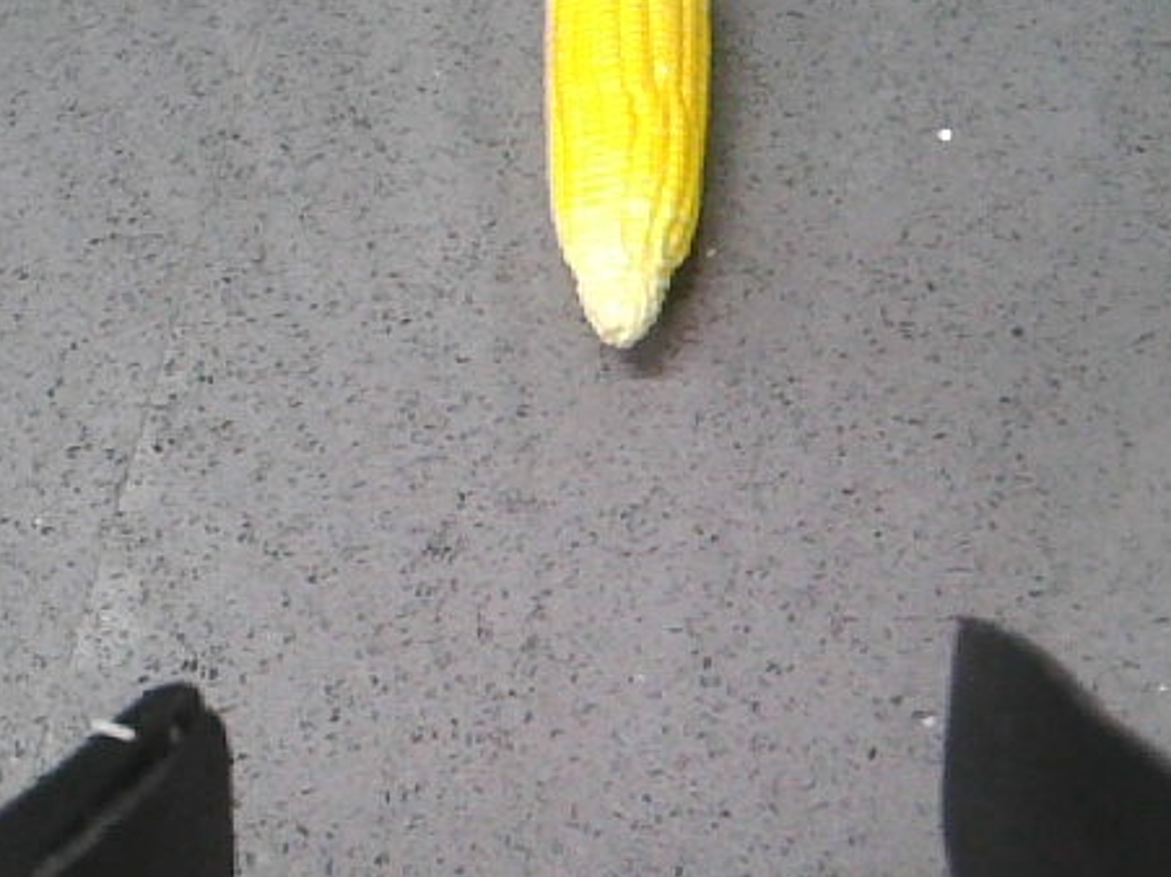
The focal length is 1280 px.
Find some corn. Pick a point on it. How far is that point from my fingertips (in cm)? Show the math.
Where the fingertips would meet: at (603, 766), depth: about 11.7 cm
Corn: at (627, 11), depth: about 37.1 cm
Forward = object depth - fingertip depth = 37.1 - 11.7 = 25.4 cm
Right of the fingertips: about 1.3 cm
Down from the fingertips: about -14.9 cm
Total distance = sqrt(forward^2 + right^2 + down^2) = sqrt(25.4^2 + 1.3^2 + (-14.9)^2) = 29.5 cm
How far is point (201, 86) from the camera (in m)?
0.429
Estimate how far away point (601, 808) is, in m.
0.278
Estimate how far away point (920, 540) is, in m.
0.314
